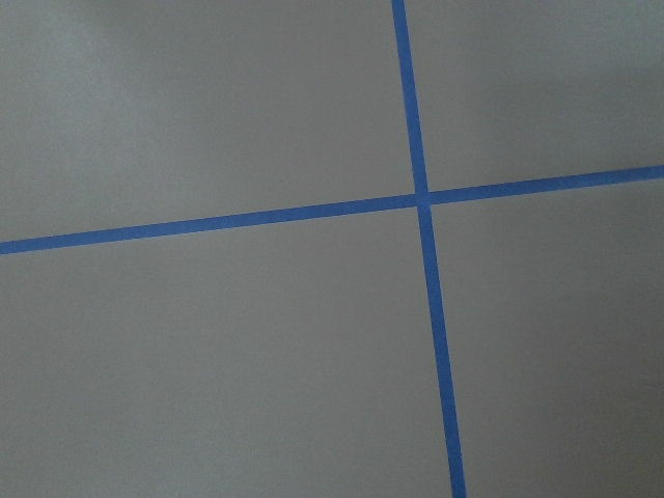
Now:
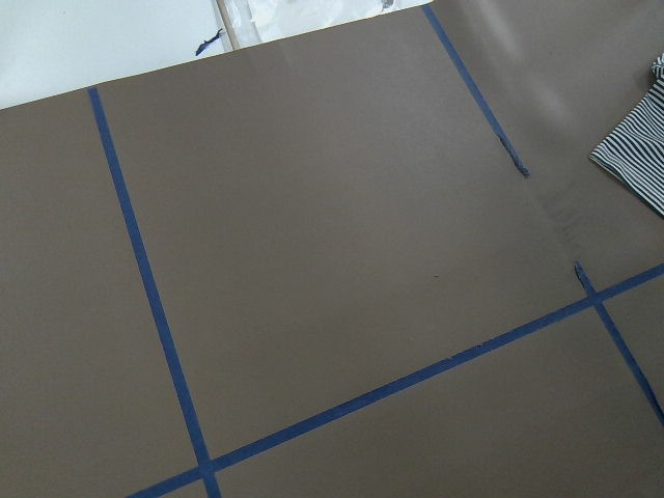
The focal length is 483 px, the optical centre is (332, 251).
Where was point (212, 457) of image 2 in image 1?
[430, 190]
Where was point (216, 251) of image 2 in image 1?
out of view
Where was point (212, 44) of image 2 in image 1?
out of view
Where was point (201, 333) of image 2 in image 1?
[443, 59]
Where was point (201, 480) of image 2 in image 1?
[416, 208]
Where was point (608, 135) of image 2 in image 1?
out of view
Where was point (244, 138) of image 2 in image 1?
out of view
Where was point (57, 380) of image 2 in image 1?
[284, 73]
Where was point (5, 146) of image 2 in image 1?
out of view
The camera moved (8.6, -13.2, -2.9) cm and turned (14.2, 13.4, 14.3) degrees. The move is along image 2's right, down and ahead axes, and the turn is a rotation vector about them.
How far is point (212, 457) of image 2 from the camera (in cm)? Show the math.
Same point in image 1: (430, 190)
Lens distortion: small
Without the rotation = (430, 190) rotated by (-14.2, -13.4, -14.3) degrees = (313, 302)
Shift in y = 302 - 457 = -155 px
Pixels from centre = 302 - 251 = 51 px
Depth = (focal length · move down - pixels from centre · move ahead) / shift = (483 · (-13.2) - 51 · (-2.9)) / (-155) = (-6375.6 - (-147.9)) / (-155) = -6227.7 / (-155) = 40.2 cm
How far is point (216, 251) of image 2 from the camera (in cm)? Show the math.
Same point in image 1: out of view, so can't triangulate
Depth ≈ 46.6 cm
